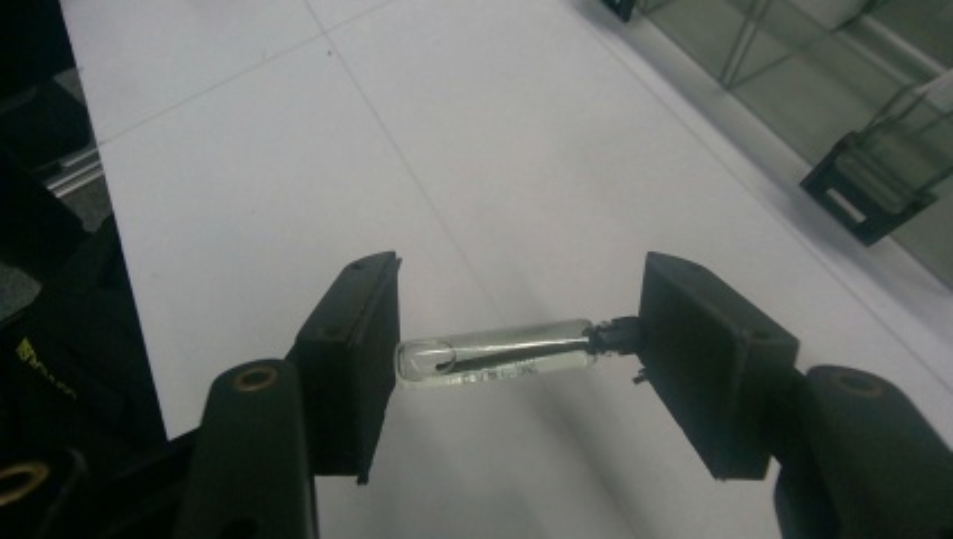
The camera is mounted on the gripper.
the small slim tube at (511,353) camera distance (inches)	3.2
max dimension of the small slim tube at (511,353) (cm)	3.3
